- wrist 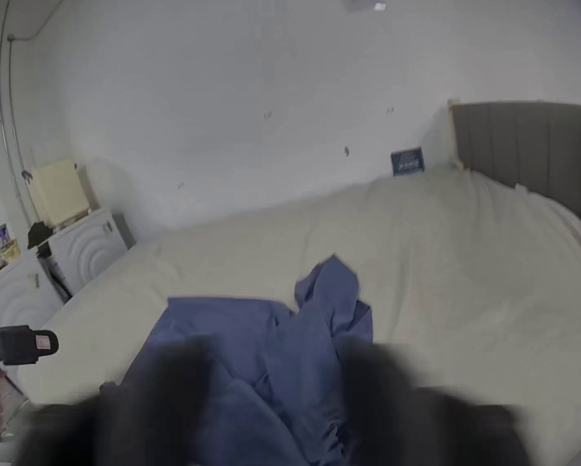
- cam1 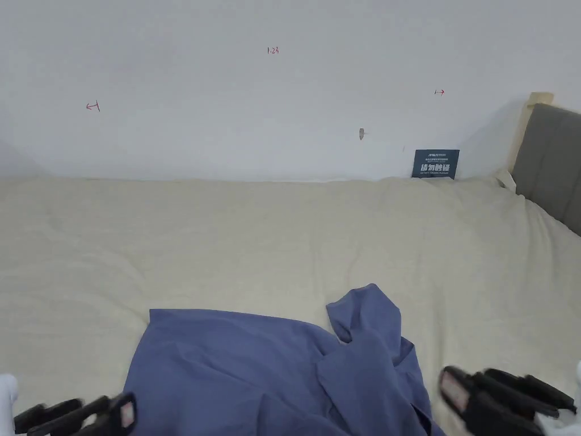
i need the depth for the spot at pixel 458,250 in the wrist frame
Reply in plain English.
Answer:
Along the camera's viewing axis, the spot at pixel 458,250 in the wrist frame is 430 millimetres out.
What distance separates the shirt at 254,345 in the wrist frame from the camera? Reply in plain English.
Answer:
The shirt at 254,345 in the wrist frame lies at roughly 365 millimetres from the camera.
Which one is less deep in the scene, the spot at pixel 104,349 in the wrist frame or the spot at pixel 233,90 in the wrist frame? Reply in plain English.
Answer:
Comparing how far the spot at pixel 104,349 in the wrist frame and the spot at pixel 233,90 in the wrist frame are from the camera, the nearer is the spot at pixel 104,349 in the wrist frame.
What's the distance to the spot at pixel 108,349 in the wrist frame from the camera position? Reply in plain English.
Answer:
The camera depth at the spot at pixel 108,349 in the wrist frame is 429 millimetres.
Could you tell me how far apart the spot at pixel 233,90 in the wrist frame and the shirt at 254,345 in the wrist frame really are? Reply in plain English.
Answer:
The 3D distance between the spot at pixel 233,90 in the wrist frame and the shirt at 254,345 in the wrist frame comes to 1184 millimetres.
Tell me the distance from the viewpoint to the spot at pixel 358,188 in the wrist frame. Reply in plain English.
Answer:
The range from the camera to the spot at pixel 358,188 in the wrist frame is 1071 millimetres.
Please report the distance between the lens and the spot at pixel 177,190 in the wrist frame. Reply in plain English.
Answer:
The spot at pixel 177,190 in the wrist frame lies at roughly 1328 millimetres from the camera.
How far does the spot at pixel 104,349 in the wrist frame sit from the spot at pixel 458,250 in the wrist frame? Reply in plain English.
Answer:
The direct distance between the spot at pixel 458,250 in the wrist frame and the spot at pixel 104,349 in the wrist frame works out to 905 millimetres.
